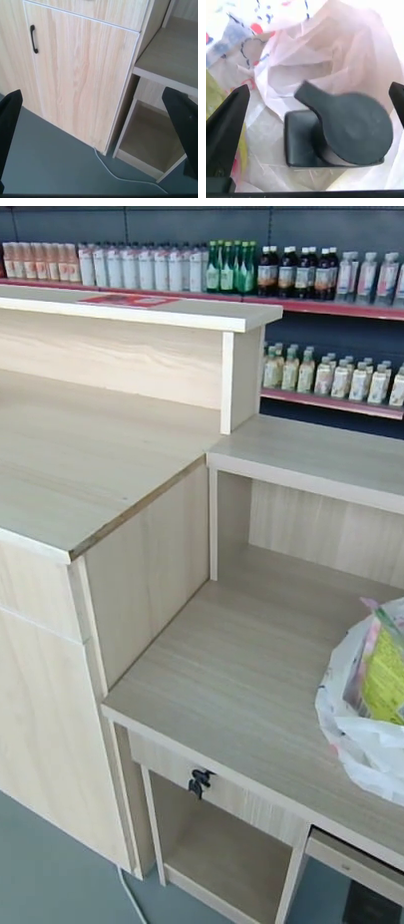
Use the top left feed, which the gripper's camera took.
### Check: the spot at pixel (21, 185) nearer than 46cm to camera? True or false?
False.

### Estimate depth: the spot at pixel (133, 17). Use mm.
494mm or so.

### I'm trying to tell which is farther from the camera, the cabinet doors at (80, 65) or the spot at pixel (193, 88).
That would be the cabinet doors at (80, 65).

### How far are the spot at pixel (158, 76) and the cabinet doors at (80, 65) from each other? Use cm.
~27.2cm

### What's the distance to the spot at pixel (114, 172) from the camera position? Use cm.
The camera is 99.8cm from the spot at pixel (114, 172).

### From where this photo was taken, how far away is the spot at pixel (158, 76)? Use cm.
56.8cm or so.

